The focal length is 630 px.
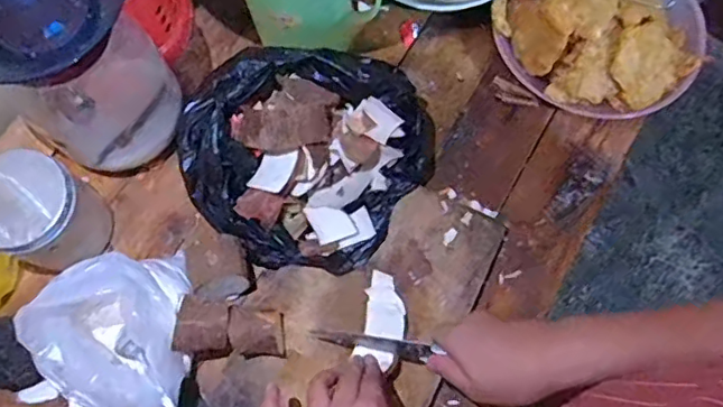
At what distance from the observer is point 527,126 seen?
66.7cm

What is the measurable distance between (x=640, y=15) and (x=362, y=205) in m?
0.331

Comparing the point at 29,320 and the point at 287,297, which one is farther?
the point at 287,297

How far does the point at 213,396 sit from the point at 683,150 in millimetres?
1373

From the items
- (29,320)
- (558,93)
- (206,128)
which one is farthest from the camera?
(558,93)

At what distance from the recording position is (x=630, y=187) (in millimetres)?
1490

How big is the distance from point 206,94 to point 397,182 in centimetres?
20.1

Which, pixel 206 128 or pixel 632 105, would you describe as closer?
pixel 206 128

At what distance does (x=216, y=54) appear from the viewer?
71.1 cm

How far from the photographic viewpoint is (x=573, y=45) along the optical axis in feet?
2.089

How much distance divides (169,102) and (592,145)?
1.442ft

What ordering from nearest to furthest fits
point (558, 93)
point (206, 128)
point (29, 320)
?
point (29, 320)
point (206, 128)
point (558, 93)

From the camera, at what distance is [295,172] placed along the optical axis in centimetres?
57.9

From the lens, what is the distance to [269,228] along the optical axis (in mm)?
588

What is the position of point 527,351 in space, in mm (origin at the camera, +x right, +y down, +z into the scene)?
(116, 103, 441)

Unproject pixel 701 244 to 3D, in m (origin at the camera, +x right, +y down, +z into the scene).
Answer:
(0.790, 0.096, 1.457)

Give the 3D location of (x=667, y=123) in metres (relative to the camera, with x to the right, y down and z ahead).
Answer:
(0.766, -0.199, 1.561)

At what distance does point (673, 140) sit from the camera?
154.9 cm

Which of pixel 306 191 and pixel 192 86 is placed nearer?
pixel 306 191

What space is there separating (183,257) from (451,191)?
268 millimetres

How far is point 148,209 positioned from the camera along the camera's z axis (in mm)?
654

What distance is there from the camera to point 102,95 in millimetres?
630

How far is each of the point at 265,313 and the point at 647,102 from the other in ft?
1.419
